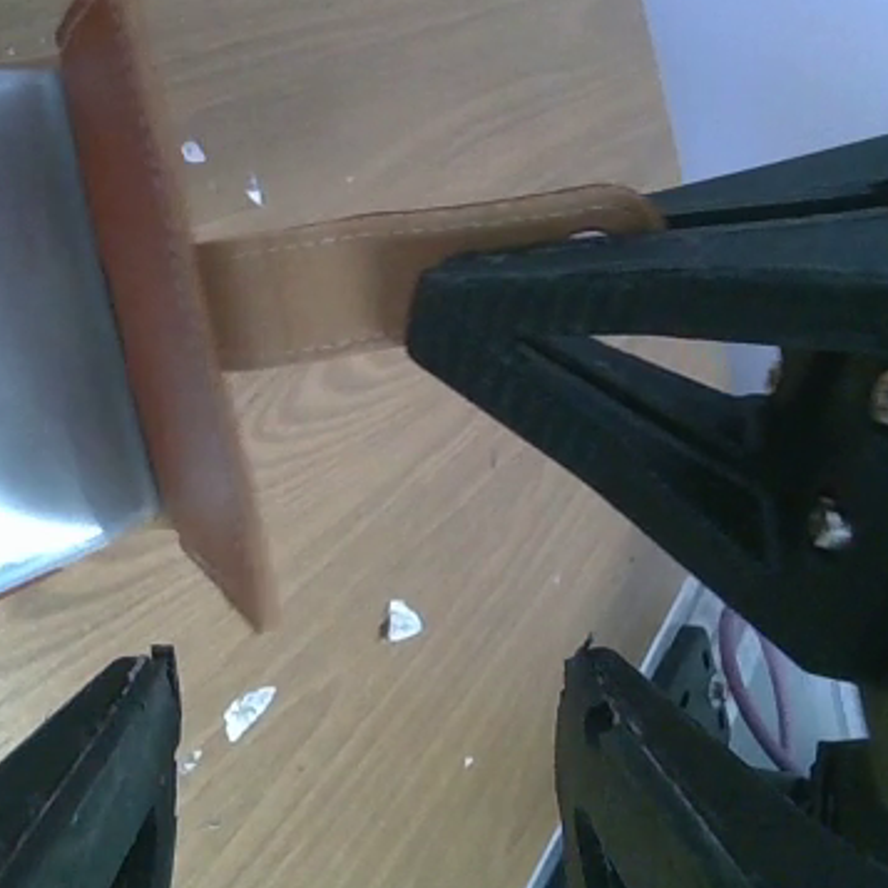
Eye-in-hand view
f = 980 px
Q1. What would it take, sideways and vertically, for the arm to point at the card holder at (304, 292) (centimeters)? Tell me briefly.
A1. Go 0.9 cm to the left and 2.1 cm up.

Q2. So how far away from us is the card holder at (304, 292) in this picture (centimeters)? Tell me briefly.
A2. Its depth is about 14.0 cm.

